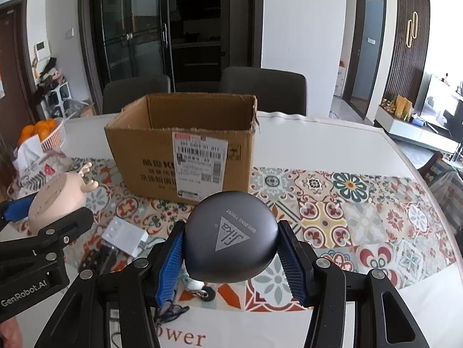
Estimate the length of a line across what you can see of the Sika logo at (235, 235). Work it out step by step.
Actual size ≈ 1.6 cm
Edge pixels: (218, 233), (248, 238)
Size in the image = sqrt((248 - 218)^2 + (238 - 233)^2) = 30 px
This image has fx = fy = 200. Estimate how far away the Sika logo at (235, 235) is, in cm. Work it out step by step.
Distance from the camera = focal length * actual size / size in the image = 200 * 1.6 / 30 = 10.7 cm
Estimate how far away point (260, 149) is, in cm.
48.1
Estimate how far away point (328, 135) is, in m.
0.542
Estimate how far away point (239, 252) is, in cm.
9.5
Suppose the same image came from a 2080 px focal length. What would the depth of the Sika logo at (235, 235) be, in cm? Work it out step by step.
Distance from the camera = focal length * actual size / size in the image = 2080 * 1.6 / 30 = 110.9 cm
